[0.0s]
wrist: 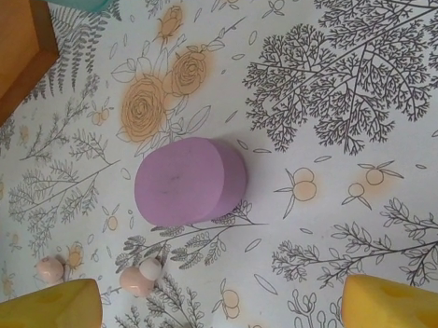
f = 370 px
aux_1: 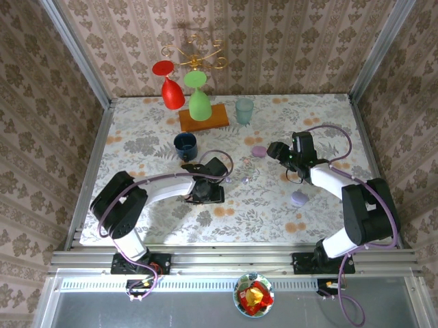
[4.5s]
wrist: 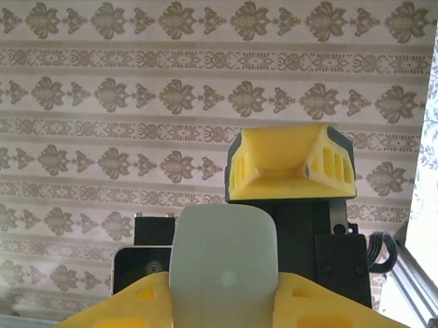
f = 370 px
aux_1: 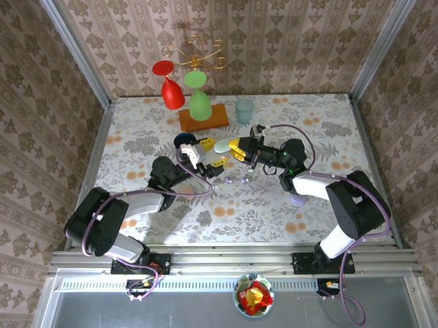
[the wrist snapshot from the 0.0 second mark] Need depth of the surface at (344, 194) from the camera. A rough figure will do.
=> 15 cm.
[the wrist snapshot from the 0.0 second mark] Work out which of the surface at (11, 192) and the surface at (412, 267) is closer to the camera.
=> The surface at (412, 267).
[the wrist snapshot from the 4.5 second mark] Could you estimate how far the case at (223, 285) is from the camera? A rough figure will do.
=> 9 cm.
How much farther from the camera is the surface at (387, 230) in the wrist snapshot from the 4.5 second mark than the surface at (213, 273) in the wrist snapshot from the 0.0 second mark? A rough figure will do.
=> 53 cm.
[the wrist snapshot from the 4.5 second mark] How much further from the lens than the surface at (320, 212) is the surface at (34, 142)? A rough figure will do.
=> 59 cm.
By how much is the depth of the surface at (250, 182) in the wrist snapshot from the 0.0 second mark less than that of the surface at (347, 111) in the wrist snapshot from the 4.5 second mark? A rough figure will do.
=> 49 cm.
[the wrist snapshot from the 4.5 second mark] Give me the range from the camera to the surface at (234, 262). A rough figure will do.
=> 9 cm.
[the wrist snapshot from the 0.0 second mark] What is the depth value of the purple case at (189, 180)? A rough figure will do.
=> 17 cm.
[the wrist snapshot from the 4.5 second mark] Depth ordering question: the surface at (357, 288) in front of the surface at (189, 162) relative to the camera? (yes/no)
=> Yes.
